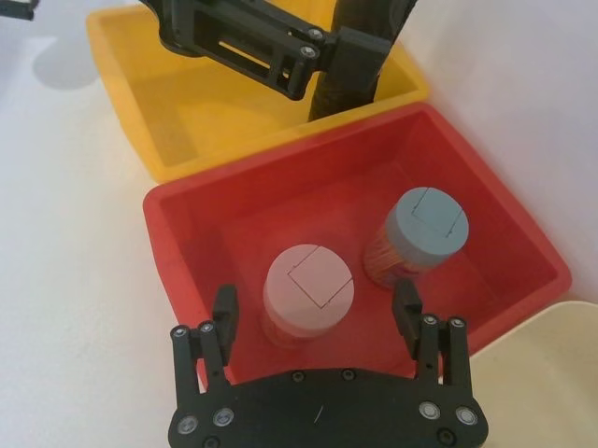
- What's the depth to the pink-lidded jar at (308, 285)?
(A) 43 mm
(B) 93 mm
(C) 202 mm
- C
- Give the depth of the surface at (104, 203) relative to the camera.
(A) 298 mm
(B) 530 mm
- A
- Could you estimate how far the surface at (462, 220) is from the camera?
(A) 235 mm
(B) 143 mm
- A
- Estimate the distance between the camera and the surface at (1, 281).
(A) 266 mm
(B) 449 mm
(C) 157 mm
- A
